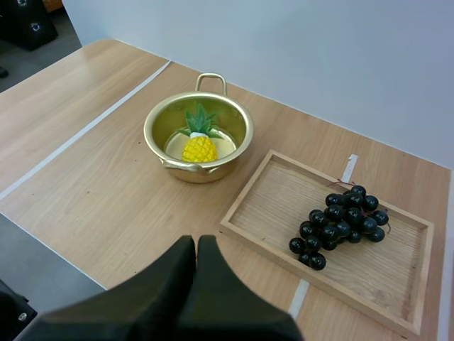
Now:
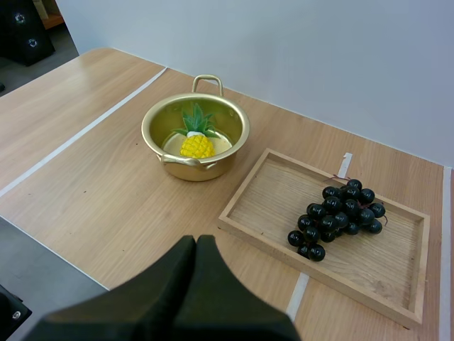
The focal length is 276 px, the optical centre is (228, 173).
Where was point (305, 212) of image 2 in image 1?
[307, 218]
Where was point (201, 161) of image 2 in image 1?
[203, 166]
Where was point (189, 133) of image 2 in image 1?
[191, 134]
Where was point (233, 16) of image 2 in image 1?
[238, 11]
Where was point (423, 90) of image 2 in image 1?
[435, 93]
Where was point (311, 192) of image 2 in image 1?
[314, 196]
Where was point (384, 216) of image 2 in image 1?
[387, 224]
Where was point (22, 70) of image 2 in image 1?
[25, 56]
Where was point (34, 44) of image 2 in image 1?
[37, 28]
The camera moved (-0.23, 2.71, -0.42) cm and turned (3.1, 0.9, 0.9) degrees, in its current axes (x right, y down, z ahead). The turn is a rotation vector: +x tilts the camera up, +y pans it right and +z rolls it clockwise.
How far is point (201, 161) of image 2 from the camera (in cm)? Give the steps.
Same point in image 1: (203, 166)
Lens distortion: small
Without the rotation = (203, 166) rotated by (-3.1, -0.9, -0.9) degrees = (199, 181)
Parallax in y = 181 - 161 = 20 px
Pixels from centre = 181 - 173 = 8 px
Depth = (focal length * move down - pixels from centre * move ahead) / parallax = (276 * 2.71 - 8 * (-0.42)) / 20 = (747.96 - (-3.36)) / 20 = 751.32 / 20 = 37.6 cm
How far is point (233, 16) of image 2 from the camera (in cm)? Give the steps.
Same point in image 1: (238, 11)
Lens distortion: small
Without the rotation = (238, 11) rotated by (-3.1, -0.9, -0.9) degrees = (231, 30)
Parallax in y = 30 - 16 = 14 px
Pixels from centre = 30 - 173 = -143 px
Depth = (focal length * move down - pixels from centre * move ahead) / parallax = (276 * 2.71 - (-143) * (-0.42)) / 14 = (747.96 - 60.06) / 14 = 687.9 / 14 = 49.1 cm
